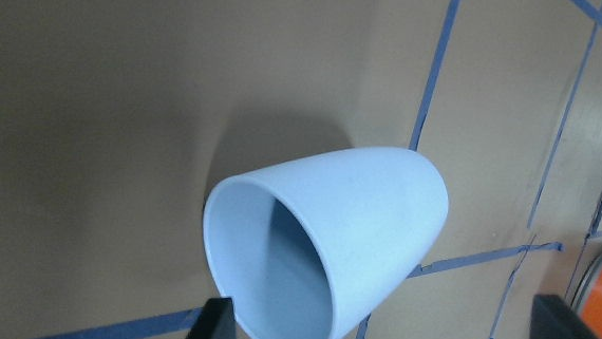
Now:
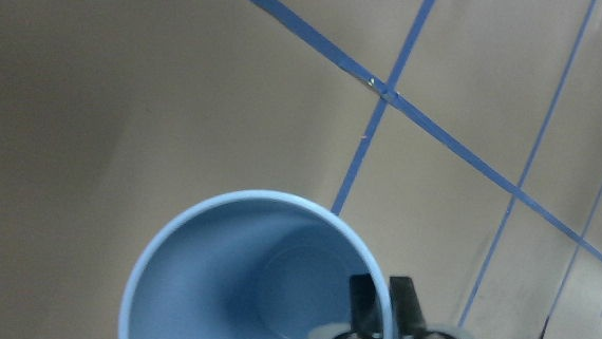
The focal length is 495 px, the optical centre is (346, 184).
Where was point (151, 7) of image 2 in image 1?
out of view
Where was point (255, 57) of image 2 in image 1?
out of view
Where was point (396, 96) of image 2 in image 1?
out of view
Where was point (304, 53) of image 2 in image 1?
out of view
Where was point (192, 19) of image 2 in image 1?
out of view
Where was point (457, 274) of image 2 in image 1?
[545, 118]
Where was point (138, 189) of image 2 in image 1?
[242, 62]
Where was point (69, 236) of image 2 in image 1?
[180, 130]
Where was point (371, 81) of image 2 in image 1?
out of view
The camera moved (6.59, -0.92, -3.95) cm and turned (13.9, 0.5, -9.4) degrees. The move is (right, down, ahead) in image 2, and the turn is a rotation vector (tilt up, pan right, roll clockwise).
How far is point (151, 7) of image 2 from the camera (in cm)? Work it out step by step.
Same point in image 1: out of view, so can't triangulate
Depth by eye: about 23.4 cm
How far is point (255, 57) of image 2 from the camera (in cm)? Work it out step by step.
Same point in image 1: out of view, so can't triangulate
Depth by eye: about 27.8 cm
